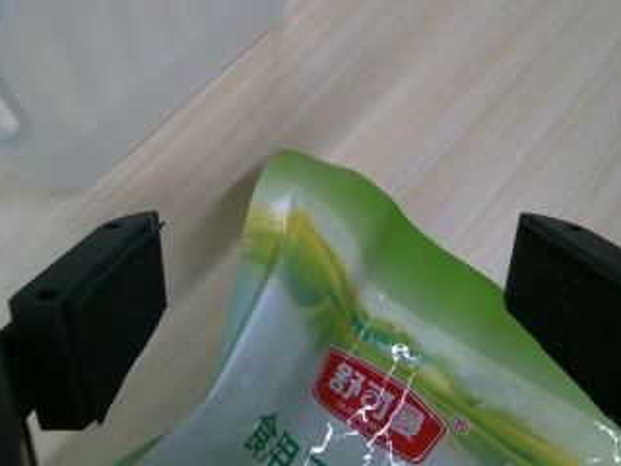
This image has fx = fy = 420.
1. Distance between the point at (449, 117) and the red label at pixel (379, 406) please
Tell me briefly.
I'd say 0.126 meters.
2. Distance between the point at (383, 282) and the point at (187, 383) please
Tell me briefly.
I'd say 0.075 meters.
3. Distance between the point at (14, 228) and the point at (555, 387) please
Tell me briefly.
I'd say 0.187 meters.
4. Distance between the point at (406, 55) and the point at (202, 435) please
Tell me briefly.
I'd say 0.172 meters.
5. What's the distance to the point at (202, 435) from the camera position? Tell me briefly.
About 0.097 meters from the camera.
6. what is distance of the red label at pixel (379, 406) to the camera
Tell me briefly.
Maybe 0.124 meters.
